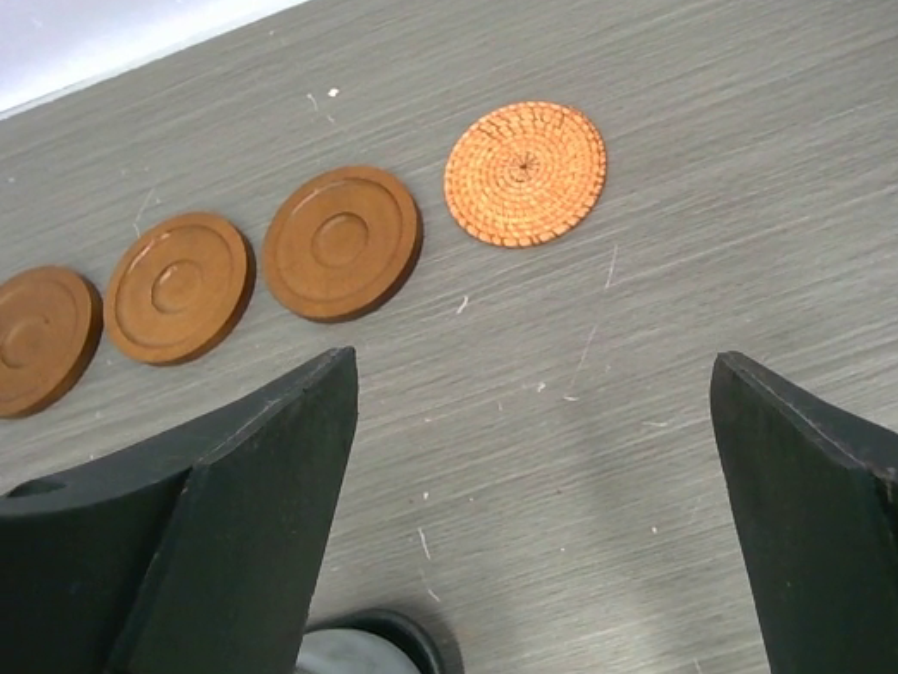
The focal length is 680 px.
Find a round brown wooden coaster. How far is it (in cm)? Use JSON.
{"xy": [341, 243], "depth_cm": 43.9}
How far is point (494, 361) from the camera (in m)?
0.391
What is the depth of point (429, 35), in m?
0.502
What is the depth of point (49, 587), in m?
0.058
